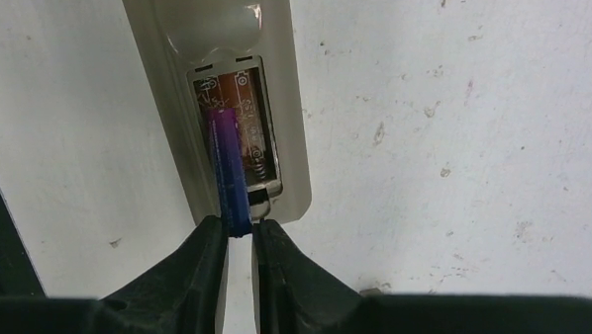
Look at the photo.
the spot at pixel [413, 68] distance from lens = 176 mm.
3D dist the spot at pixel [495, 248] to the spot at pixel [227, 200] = 185 mm.
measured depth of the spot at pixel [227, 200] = 135 mm.
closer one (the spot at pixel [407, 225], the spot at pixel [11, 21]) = The spot at pixel [11, 21].
